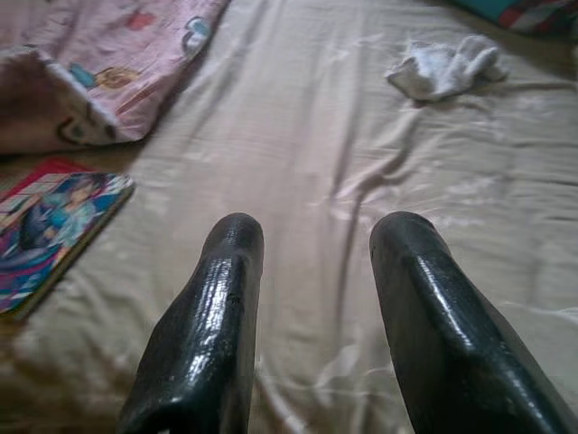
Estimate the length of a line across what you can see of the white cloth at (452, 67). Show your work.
True size ~ 19.5 cm
Endpoints: (385, 75), (499, 63)
Size in pixels = sqrt((499 - 385)**2 + (75 - 63)**2) = 115 px
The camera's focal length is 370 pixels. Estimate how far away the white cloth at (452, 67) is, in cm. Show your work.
Depth = focal length * true size / size in pixels = 370 * 19.5 / 115 = 62.7 cm
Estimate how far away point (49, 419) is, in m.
0.374
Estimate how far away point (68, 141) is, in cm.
51.7
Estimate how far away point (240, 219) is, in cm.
9.7
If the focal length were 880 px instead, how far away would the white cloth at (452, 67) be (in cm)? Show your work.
Depth = focal length * true size / size in pixels = 880 * 19.5 / 115 = 149.2 cm
